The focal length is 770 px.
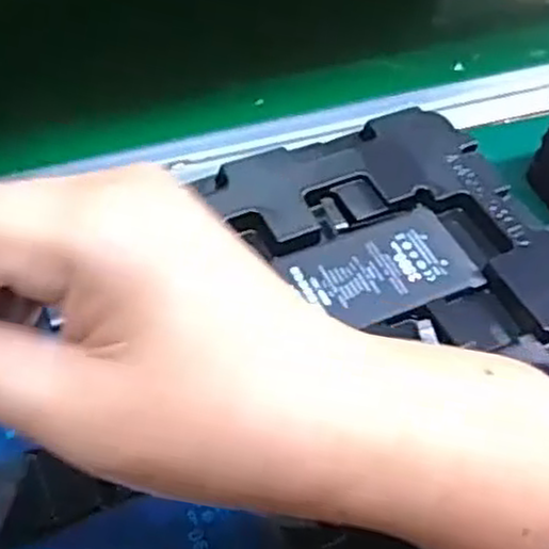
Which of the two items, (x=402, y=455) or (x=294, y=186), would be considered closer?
(x=402, y=455)

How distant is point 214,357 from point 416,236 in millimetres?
191

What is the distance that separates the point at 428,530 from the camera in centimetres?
18.1

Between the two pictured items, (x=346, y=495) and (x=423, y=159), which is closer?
(x=346, y=495)

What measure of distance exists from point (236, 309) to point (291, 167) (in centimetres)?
19.2

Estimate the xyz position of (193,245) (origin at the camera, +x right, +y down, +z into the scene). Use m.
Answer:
(-0.017, -0.006, 0.159)

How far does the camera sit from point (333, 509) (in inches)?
6.83

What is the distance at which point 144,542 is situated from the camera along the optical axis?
0.240 m

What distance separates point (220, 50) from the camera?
76.1 centimetres

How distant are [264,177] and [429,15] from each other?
58.4 centimetres

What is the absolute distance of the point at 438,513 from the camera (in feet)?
0.587

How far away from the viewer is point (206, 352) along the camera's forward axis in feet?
0.516

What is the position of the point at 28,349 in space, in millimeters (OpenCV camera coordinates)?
(-53, 16, 163)

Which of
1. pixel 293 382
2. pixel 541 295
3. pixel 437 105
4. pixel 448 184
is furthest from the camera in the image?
pixel 437 105

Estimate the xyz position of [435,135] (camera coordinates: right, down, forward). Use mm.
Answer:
(74, -65, 366)

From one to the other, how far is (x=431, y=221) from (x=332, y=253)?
0.155ft

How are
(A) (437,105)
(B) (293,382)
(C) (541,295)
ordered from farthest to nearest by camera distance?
(A) (437,105), (C) (541,295), (B) (293,382)

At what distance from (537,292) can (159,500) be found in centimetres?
16.9

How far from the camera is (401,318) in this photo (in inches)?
11.92

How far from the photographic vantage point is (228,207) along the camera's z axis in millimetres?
327

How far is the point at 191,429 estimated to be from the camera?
15.9cm

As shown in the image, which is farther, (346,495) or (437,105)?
(437,105)
